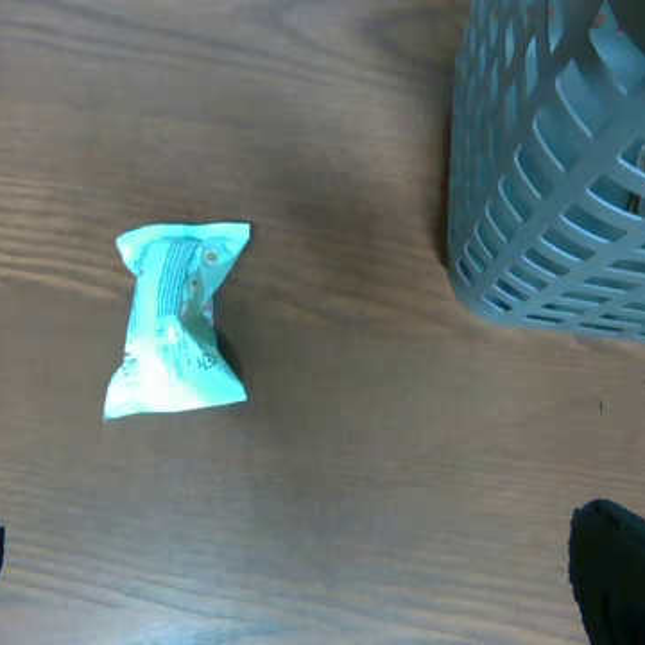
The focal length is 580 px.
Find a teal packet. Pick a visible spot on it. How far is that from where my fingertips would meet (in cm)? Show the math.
Where the fingertips would meet: at (281, 528), depth ≈ 9.5 cm
Teal packet: at (172, 377), depth ≈ 32.5 cm
Forward = object depth − fingertip depth = 32.5 − 9.5 = 23.0 cm
Right of the fingertips ≈ -6.3 cm
Down from the fingertips ≈ -0.4 cm
Distance = √(forward² + right² + down²) = √(23.0² + (-6.3)² + (-0.4)²) = 23.9 cm
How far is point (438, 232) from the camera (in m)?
0.41
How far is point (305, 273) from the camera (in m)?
0.39
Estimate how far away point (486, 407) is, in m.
0.37
